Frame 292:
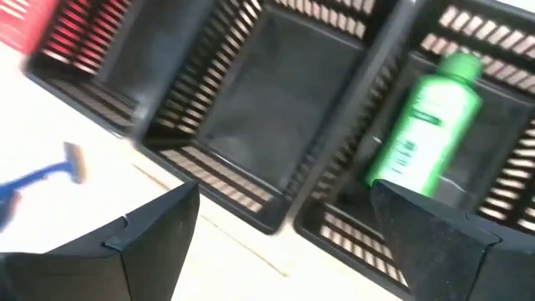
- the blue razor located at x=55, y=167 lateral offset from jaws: 21.5 centimetres left
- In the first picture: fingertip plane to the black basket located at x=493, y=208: 4.9 centimetres
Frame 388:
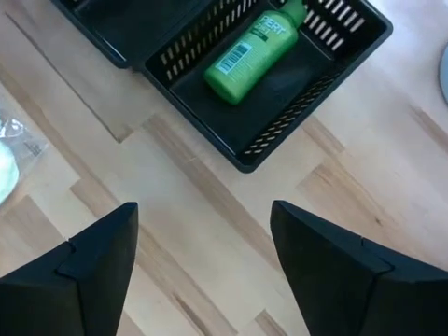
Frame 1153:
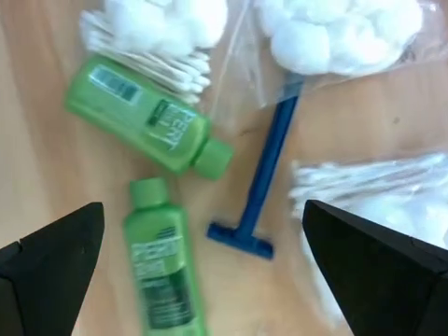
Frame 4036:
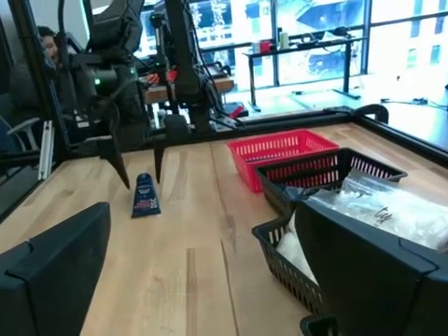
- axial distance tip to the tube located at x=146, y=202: 34.6 centimetres
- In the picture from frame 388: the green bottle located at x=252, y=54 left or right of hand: Right
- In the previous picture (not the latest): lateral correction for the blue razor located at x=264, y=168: 3.5 centimetres right
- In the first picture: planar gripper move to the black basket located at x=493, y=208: 13.1 centimetres right / 3.6 centimetres down
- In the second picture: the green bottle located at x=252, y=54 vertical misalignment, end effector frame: 5.6 centimetres up
